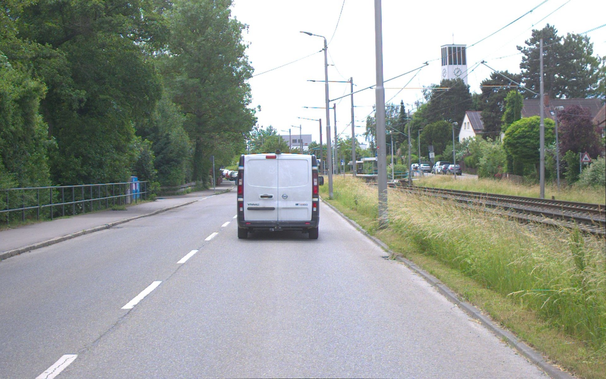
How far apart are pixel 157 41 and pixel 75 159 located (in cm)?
630

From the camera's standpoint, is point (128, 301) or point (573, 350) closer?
point (573, 350)

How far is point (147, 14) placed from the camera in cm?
4482

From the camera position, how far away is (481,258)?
545 inches

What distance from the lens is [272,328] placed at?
10.7 metres

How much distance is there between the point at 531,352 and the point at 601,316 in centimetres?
68

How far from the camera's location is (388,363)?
8.73 metres

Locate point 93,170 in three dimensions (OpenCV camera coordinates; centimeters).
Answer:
(-902, -66, 4697)

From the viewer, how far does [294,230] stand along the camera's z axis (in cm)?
2333

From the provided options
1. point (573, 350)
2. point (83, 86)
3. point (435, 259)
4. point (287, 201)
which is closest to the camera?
point (573, 350)

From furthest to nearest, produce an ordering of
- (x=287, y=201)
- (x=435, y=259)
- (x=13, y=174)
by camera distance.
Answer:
(x=13, y=174) → (x=287, y=201) → (x=435, y=259)

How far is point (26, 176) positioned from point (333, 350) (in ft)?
82.6

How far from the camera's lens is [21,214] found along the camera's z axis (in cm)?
3218

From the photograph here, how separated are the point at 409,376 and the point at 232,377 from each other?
1348mm

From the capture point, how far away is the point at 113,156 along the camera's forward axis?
4838 cm

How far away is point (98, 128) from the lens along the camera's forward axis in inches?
1850

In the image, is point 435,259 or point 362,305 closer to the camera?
point 362,305

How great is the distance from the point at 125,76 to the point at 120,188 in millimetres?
7868

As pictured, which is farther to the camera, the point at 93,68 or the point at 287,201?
the point at 93,68

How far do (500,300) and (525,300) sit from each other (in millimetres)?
570

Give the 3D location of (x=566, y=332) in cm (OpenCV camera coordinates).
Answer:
(245, 135, 1001)

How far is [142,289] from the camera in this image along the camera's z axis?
1433 cm

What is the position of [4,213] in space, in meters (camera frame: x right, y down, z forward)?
(-8.25, 0.79, 30.14)
